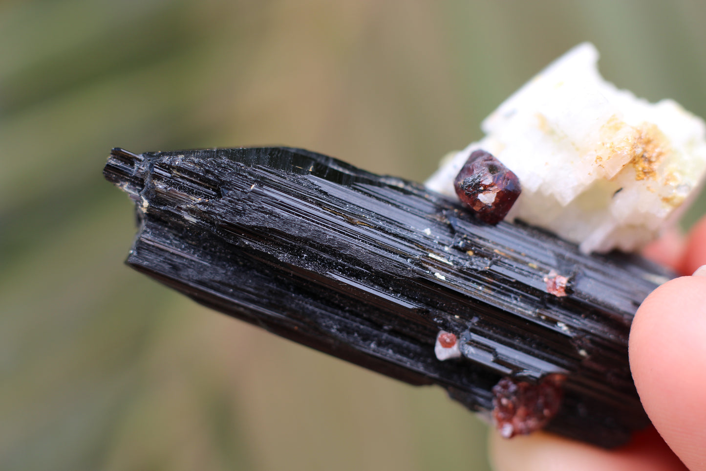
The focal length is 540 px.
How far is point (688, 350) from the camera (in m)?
0.037
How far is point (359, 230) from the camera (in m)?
0.044
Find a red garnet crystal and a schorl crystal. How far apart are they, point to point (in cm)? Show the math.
Red garnet crystal: pixel (486, 187), depth ≈ 4.7 cm
Schorl crystal: pixel (396, 283), depth ≈ 4.5 cm
Gap in the image plane ≈ 1.1 cm
Depth gap = 4.7 − 4.5 = 0.2 cm
Total distance = √(gap in the image plane² + depth gap²) = √(1.1² + 0.2²) = 1.1 cm
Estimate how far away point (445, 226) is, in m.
0.047
